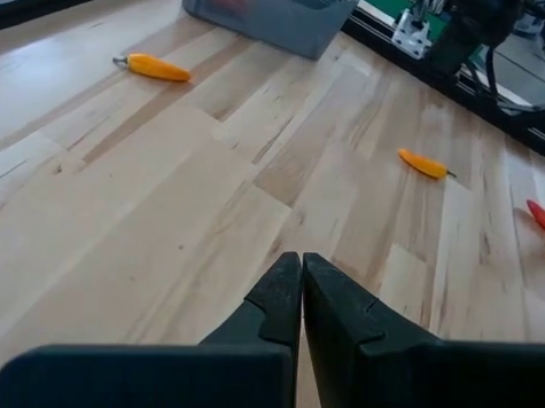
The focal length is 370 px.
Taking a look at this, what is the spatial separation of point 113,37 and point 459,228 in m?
0.376

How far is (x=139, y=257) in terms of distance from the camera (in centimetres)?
22.3

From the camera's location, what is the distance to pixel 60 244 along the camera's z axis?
0.209m

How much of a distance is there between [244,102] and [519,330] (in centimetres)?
31.2

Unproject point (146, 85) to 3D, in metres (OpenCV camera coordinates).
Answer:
(-0.109, -0.102, 0.319)

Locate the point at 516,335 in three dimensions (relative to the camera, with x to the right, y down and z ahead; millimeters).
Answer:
(201, 108, 303)

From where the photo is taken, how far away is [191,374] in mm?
35

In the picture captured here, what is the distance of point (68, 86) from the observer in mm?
284

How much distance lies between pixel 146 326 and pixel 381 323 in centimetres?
16.9

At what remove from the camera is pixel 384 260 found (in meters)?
0.299

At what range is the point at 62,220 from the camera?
21.8cm

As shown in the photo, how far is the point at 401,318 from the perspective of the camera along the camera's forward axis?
6.7 centimetres

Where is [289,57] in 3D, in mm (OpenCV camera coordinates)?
(20, -175, 444)

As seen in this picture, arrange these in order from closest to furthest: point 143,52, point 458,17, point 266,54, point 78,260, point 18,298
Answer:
point 18,298 < point 78,260 < point 143,52 < point 266,54 < point 458,17

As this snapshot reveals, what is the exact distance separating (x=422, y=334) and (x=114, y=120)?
0.277 metres

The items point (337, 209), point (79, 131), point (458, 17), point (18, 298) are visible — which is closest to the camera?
point (18, 298)

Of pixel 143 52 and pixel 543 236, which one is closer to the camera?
pixel 143 52

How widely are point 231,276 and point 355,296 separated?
0.170 metres

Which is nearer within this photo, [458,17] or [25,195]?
[25,195]

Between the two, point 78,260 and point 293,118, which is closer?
point 78,260

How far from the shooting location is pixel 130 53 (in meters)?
0.337

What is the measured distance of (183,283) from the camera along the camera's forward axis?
223 millimetres

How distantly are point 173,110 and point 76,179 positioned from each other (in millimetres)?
107
